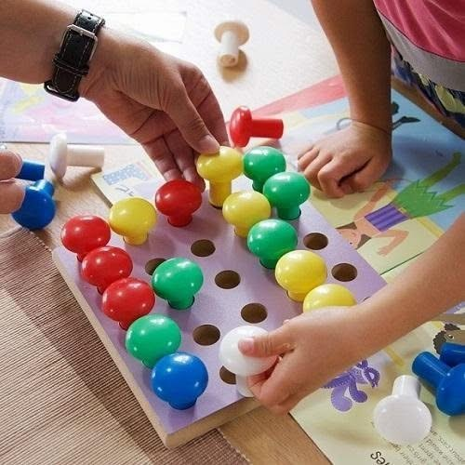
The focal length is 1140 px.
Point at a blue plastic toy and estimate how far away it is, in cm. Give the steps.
Position in the image: (179, 379)
Edges: (152, 387), (207, 372)
Size in pixels = √((207 - 152)² + (387 - 372)²) = 57 px
True size ≈ 3.3 cm
Depth = focal length × true size / size in pixels = 1140 × 3.3 / 57 = 66.0 cm
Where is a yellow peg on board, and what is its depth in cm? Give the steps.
Position in the image: (220, 172)
Edges: (214, 205), (225, 147)
Size in pixels = √((225 - 214)² + (205 - 147)²) = 59 px
True size ≈ 4.0 cm
Depth = focal length × true size / size in pixels = 1140 × 4.0 / 59 = 77.3 cm
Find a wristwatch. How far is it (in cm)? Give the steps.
Position in the image: (74, 56)
Edges: (59, 96), (91, 13)
Size in pixels = √((91 - 59)² + (96 - 13)²) = 89 px
True size ≈ 5.9 cm
Depth = focal length × true size / size in pixels = 1140 × 5.9 / 89 = 75.6 cm
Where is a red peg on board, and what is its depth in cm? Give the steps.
Position in the image: (127, 300)
Edges: (102, 311), (152, 291)
Size in pixels = √((152 - 102)² + (311 - 291)²) = 54 px
True size ≈ 3.3 cm
Depth = focal length × true size / size in pixels = 1140 × 3.3 / 54 = 69.7 cm
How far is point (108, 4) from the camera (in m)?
1.029
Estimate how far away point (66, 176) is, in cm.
83.4
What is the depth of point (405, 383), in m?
0.669
